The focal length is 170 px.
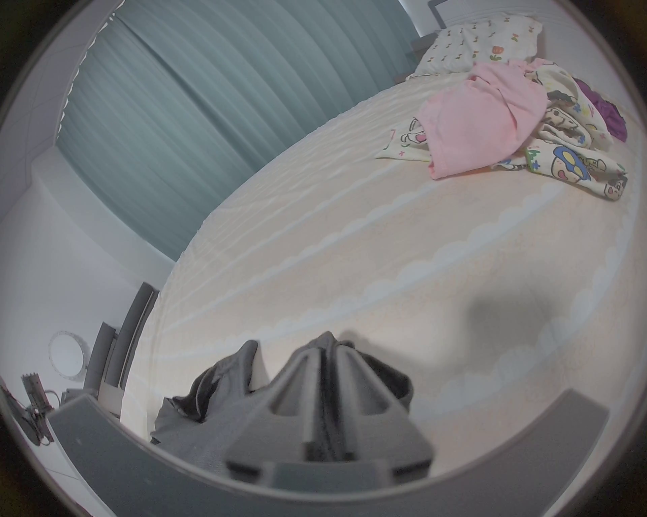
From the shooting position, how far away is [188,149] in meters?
1.062

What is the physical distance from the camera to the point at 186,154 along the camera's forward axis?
42.66 inches

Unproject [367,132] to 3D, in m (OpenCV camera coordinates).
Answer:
(0.100, -0.284, 0.334)

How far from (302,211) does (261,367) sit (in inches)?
8.24

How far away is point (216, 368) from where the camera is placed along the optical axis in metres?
0.143

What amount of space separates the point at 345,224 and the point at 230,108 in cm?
144.0

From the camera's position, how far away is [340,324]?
0.121 metres

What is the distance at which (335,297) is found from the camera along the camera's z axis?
0.137 metres

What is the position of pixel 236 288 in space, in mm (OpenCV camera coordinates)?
(-126, 43, 237)

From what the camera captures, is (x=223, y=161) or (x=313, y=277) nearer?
(x=313, y=277)

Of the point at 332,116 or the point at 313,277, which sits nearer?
the point at 313,277

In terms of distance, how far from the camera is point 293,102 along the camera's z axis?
3.117ft

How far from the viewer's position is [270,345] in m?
0.143

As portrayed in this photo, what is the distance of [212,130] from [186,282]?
1259 millimetres

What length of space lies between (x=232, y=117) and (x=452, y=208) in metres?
1.504

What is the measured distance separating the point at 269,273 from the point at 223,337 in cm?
10.0

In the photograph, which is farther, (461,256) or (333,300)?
(333,300)

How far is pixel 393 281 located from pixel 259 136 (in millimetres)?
1449

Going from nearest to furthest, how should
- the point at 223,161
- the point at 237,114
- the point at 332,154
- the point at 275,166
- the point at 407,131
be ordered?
the point at 407,131
the point at 332,154
the point at 275,166
the point at 237,114
the point at 223,161

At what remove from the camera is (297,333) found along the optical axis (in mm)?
136

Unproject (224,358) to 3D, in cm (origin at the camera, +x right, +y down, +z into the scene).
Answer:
(-10.0, 10.1, 14.9)

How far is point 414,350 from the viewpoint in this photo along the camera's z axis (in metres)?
0.084

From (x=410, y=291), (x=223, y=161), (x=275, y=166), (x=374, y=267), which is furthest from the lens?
(x=223, y=161)
